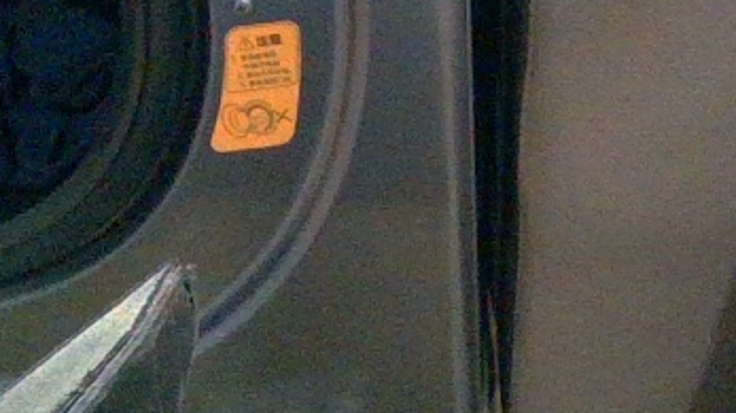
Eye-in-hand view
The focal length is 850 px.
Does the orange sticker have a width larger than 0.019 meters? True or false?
True
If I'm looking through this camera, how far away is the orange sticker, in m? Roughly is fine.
Approx. 0.36 meters
